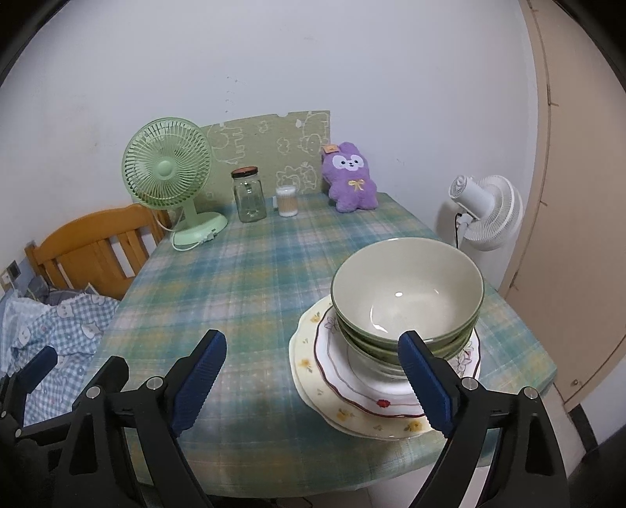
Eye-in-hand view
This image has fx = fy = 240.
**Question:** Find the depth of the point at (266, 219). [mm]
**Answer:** 638

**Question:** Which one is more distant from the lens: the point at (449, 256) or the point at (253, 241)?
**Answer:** point at (253, 241)

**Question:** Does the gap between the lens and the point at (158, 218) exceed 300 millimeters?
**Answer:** Yes

